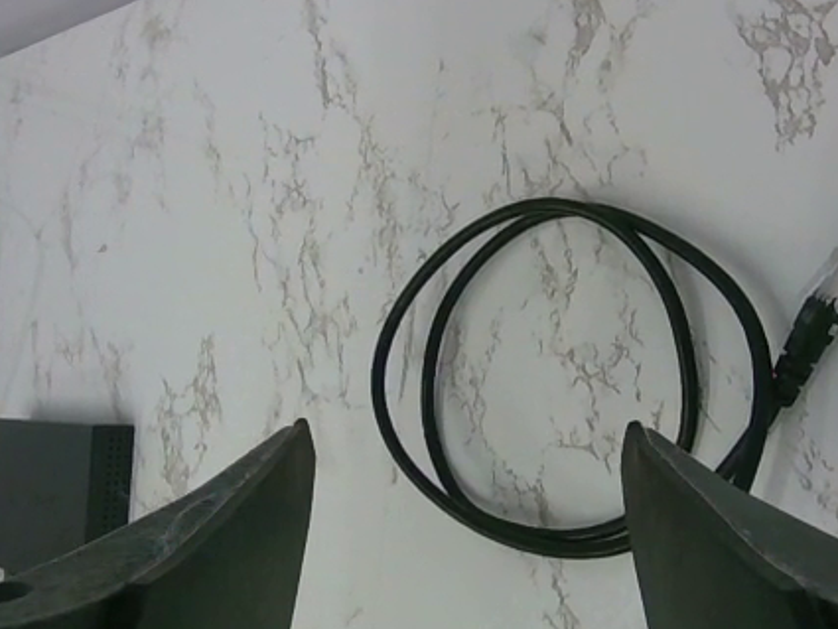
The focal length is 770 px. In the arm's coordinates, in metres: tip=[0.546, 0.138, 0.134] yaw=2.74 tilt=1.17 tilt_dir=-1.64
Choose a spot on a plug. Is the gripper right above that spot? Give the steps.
Plug: pixel (819, 322)
Where the gripper would land: (701, 459)
Gap right in the picture ≈ 0.043 m
Gap up in the picture ≈ 0.035 m
Picture right, in the arm's axes = (cos(yaw), sin(yaw)) = (cos(2.74), sin(2.74)) = (-0.920, 0.391)
Picture up, in the arm's axes = (-sin(yaw), cos(yaw)) = (-0.391, -0.920)
Move = gap right * picture right + gap up * picture up = 0.043 * (-0.920, 0.391) + 0.035 * (-0.391, -0.920) = (-0.053, -0.015) m
New position = tip + move = (0.546, 0.138) + (-0.053, -0.015) = (0.493, 0.123) m
Length of the move = sqrt((-0.053)^2 + (-0.015)^2) = 0.055 m
Lined up (within 0.02 m)? 0.055 >= 0.02, so no
